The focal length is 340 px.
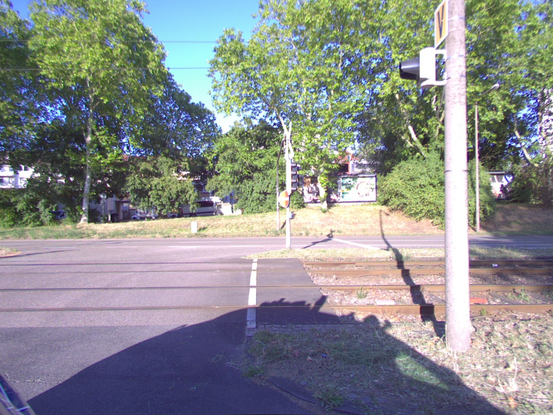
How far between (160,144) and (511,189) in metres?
36.5

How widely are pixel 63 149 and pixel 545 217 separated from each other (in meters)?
43.5

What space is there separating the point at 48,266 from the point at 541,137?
137ft

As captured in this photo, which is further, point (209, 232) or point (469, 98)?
point (209, 232)

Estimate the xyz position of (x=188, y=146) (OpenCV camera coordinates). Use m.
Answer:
(-10.45, -7.00, 40.52)

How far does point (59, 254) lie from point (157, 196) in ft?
65.0

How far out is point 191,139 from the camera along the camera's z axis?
124 ft

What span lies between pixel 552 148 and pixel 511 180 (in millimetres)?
6113

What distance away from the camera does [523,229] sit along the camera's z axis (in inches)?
1061

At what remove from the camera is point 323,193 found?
1170 inches

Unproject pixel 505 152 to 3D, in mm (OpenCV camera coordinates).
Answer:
(25420, -5897, 38839)

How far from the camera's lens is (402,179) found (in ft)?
94.7

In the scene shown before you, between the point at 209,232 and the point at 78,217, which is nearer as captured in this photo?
the point at 209,232

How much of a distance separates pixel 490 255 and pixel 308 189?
25.1 metres

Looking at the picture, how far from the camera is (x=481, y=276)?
337 inches

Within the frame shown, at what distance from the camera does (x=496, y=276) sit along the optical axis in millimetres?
8517

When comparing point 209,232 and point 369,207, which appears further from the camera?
point 369,207

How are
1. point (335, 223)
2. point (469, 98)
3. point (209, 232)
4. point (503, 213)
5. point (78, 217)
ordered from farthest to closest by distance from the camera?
1. point (78, 217)
2. point (503, 213)
3. point (335, 223)
4. point (209, 232)
5. point (469, 98)

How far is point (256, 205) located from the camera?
35.3 metres

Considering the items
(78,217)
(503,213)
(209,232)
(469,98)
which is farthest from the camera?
(78,217)

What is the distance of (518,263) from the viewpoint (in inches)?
410

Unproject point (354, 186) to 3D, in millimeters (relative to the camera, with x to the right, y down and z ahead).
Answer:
(8108, -2105, 36139)

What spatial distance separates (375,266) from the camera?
33.6 ft
